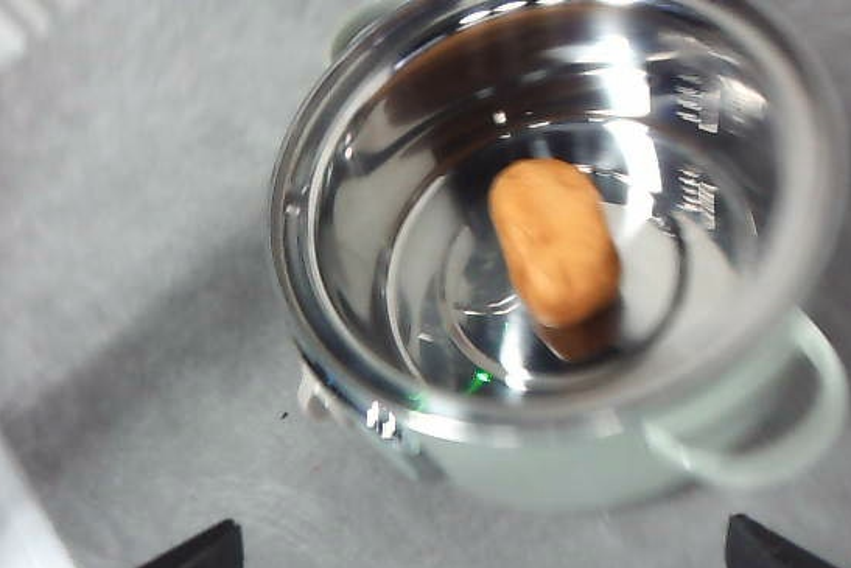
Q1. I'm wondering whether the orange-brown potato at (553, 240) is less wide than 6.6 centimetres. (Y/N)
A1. Y.

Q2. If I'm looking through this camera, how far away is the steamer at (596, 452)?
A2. Approx. 26 centimetres.

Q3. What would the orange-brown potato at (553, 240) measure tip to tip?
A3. Approx. 8 centimetres.

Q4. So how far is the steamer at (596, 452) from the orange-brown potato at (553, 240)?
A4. Approx. 11 centimetres.

